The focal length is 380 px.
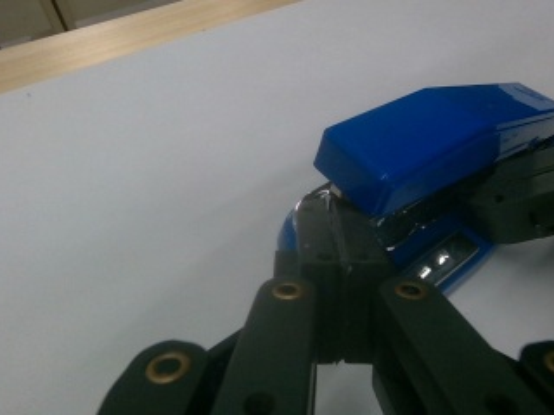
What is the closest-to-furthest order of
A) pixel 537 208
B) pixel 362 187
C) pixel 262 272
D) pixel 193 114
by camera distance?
1. pixel 362 187
2. pixel 537 208
3. pixel 262 272
4. pixel 193 114

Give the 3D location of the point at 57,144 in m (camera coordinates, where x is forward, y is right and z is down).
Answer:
(0.180, -0.103, -0.030)

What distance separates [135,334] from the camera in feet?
0.401

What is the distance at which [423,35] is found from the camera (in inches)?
9.68

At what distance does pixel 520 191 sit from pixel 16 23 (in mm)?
1367

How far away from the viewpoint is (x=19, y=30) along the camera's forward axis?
1099 mm

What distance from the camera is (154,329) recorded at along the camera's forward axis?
0.405 feet

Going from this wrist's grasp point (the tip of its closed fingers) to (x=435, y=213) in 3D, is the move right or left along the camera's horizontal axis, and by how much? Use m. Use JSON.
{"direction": "right", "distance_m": 0.037}

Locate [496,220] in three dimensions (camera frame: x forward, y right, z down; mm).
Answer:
(116, 70, 4)

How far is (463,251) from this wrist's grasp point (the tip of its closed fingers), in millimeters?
49

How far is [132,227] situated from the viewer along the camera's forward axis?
0.149 m

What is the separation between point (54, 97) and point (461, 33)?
0.833ft

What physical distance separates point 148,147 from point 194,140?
0.85 inches

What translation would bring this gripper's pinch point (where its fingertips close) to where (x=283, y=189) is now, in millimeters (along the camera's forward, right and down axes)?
(48, -11, -15)

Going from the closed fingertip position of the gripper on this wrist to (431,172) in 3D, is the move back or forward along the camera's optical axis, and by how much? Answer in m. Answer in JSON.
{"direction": "back", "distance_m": 0.027}

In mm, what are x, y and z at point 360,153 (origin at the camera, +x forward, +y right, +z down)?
(85, 19, -12)

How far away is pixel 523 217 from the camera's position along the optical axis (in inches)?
4.44

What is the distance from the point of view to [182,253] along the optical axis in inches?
5.57

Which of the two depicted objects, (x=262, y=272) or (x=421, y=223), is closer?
(x=421, y=223)

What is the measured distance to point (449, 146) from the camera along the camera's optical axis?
3.52 inches

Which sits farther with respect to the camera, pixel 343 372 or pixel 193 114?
pixel 193 114

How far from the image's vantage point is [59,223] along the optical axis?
0.151 metres

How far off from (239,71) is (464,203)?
5.93 inches

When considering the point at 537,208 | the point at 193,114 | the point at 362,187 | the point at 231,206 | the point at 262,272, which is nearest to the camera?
the point at 362,187

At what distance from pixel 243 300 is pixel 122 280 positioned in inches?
1.73

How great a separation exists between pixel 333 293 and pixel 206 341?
71 millimetres

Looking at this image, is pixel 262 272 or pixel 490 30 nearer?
pixel 262 272
